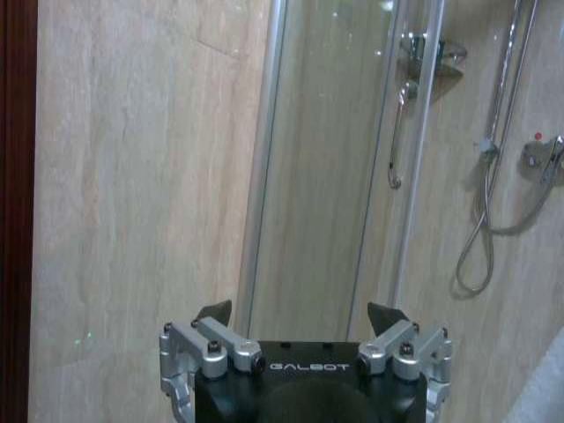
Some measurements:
The spot at (x=170, y=359) further away than the spot at (x=367, y=34)? (Y/N)
N
how much deeper in the frame is the spot at (x=103, y=371) than the spot at (x=204, y=343)
Around 53.3 cm
80 cm: is the spot at (x=508, y=57) farther than that from the camera? (Y/N)
Y
Give the depth of the spot at (x=242, y=255) relative to the camera.
Around 86.8 cm
Next, the distance between the spot at (x=508, y=57) and the spot at (x=204, y=343).
Around 137.9 cm
